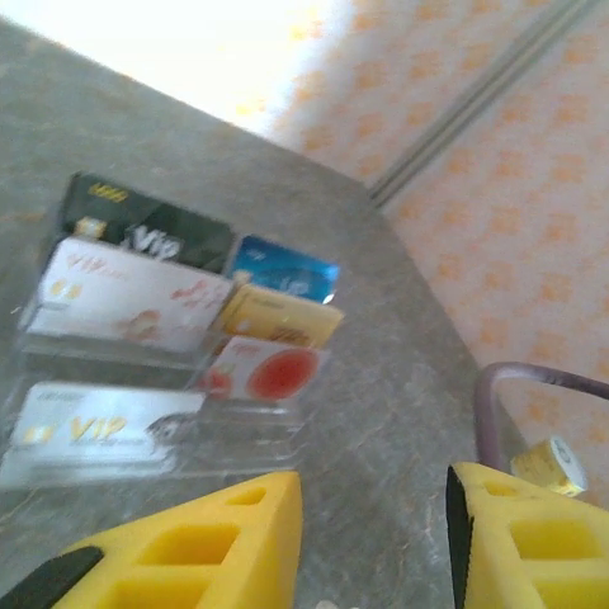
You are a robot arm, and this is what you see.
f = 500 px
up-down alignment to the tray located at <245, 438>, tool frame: 171 mm down
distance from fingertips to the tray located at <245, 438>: 288 mm
